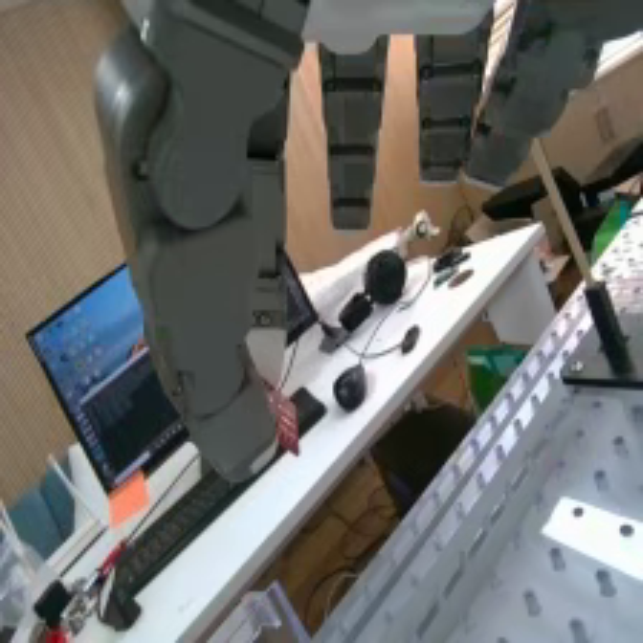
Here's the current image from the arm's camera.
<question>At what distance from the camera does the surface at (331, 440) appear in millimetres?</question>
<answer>651 millimetres</answer>
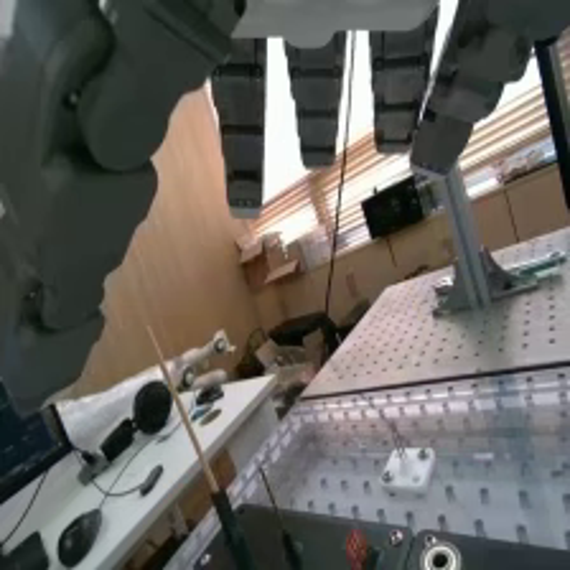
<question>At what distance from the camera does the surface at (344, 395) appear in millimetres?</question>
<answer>495 millimetres</answer>
